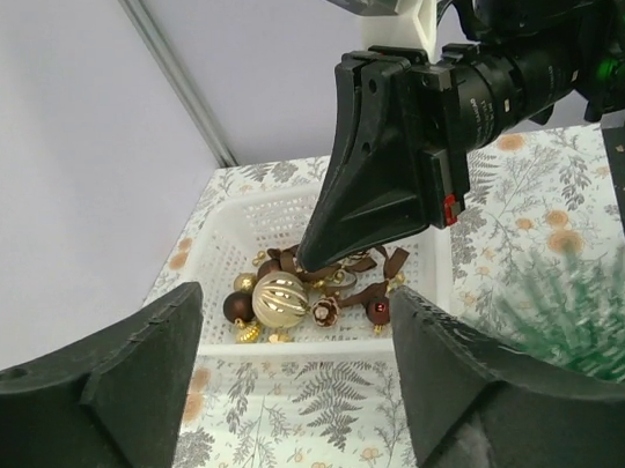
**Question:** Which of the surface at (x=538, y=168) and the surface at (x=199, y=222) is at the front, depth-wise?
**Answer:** The surface at (x=538, y=168).

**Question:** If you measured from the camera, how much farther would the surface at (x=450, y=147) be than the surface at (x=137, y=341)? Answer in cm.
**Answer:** Approximately 14.9 cm.

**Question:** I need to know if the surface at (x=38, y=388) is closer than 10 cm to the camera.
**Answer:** Yes.

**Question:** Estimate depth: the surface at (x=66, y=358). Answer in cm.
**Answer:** Approximately 8.2 cm.

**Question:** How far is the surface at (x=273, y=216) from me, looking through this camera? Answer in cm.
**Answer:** Approximately 69.5 cm.

